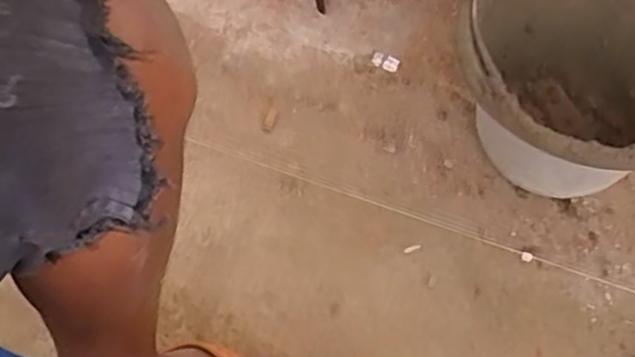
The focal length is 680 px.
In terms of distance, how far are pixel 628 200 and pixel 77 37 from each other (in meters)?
0.664

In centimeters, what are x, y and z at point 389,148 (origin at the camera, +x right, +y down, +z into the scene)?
(8.1, -3.3, 75.4)

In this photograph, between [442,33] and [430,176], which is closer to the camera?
[430,176]

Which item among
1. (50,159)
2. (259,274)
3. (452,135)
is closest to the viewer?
(50,159)

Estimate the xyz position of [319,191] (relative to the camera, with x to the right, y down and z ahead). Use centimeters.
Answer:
(0.3, 1.3, 69.3)

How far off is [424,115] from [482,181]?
10.6 centimetres

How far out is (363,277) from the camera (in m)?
0.661

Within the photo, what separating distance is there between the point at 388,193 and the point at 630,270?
9.99 inches

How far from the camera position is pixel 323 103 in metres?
0.801

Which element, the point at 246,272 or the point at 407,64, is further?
the point at 407,64

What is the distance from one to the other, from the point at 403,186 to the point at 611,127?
254mm

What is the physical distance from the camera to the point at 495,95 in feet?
1.872

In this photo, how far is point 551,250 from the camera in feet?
2.268

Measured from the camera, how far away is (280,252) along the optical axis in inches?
26.92

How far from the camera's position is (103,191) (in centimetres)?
27.7

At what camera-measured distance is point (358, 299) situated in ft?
2.139

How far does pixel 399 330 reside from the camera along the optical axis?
63.8 cm

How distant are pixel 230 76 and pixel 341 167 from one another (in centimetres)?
19.0

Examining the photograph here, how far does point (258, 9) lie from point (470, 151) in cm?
33.9

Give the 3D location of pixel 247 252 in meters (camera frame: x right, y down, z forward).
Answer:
(-0.070, 0.075, 0.690)

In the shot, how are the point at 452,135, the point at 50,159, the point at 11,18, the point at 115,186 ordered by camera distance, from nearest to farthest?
the point at 11,18
the point at 50,159
the point at 115,186
the point at 452,135

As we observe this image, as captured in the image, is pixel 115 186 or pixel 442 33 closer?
pixel 115 186

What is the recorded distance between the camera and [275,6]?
2.951ft
